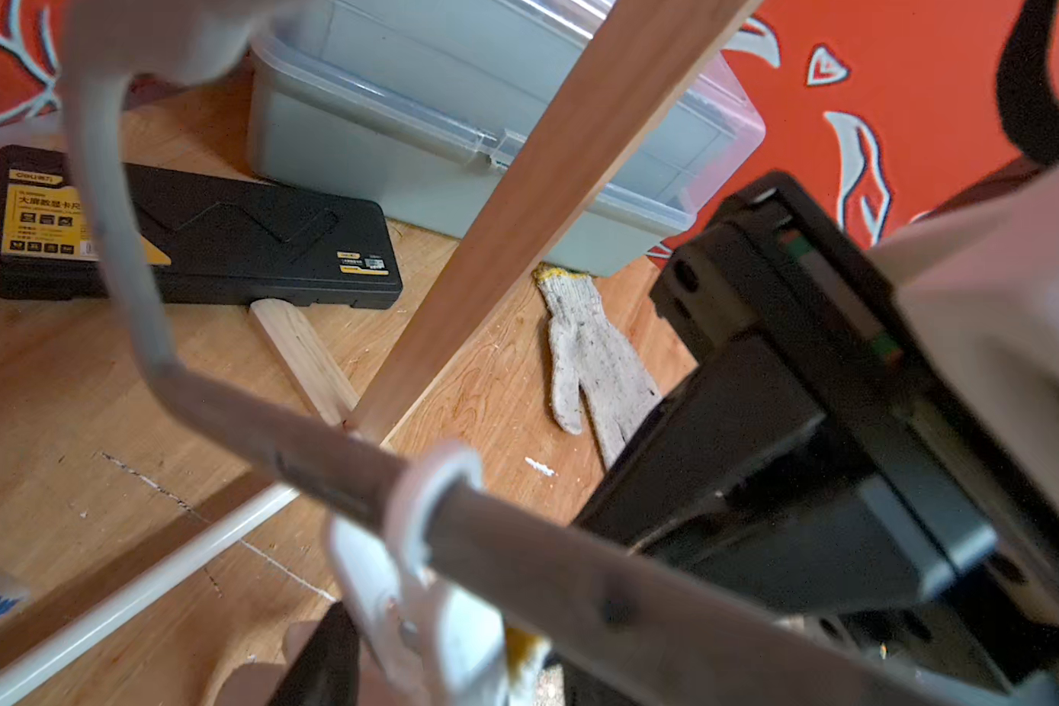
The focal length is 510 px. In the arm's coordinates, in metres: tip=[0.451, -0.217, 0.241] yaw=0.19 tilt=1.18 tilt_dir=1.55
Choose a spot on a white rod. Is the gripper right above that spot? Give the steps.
White rod: pixel (1, 692)
Going straight down, the gripper lands at: (455, 622)
Gap right in the image ≈ -0.100 m
Gap up in the image ≈ 0.002 m
Image right, in the arm's axes = (cos(yaw), sin(yaw)) = (cos(0.19), sin(0.19)) = (0.982, 0.189)
Image up, in the arm's axes = (-sin(yaw), cos(yaw)) = (-0.189, 0.982)
Move = gap right × image right + gap up × image up = -0.100 × (0.982, 0.189) + 0.002 × (-0.189, 0.982) = (-0.099, -0.017) m
Goal = tip + move = (0.451, -0.217) + (-0.099, -0.017) = (0.352, -0.234) m
Length of the move = √((-0.099)² + (-0.017)²) = 0.100 m
Lined up (within 0.02 m)? 0.100 ≥ 0.02, so no
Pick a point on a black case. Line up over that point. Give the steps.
Black case: pixel (255, 241)
Going straight down, the gripper lands at: (455, 622)
Gap right in the image ≈ -0.060 m
Gap up in the image ≈ 0.246 m
Image right, in the arm's axes = (cos(yaw), sin(yaw)) = (cos(0.19), sin(0.19)) = (0.982, 0.189)
Image up, in the arm's axes = (-sin(yaw), cos(yaw)) = (-0.189, 0.982)
Move = gap right × image right + gap up × image up = -0.060 × (0.982, 0.189) + 0.246 × (-0.189, 0.982) = (-0.105, 0.230) m
Goal = tip + move = (0.451, -0.217) + (-0.105, 0.230) = (0.346, 0.013) m
Length of the move = √((-0.105)² + 0.230²) = 0.253 m
Lined up already (within 0.02 m)? 0.253 ≥ 0.02, so no
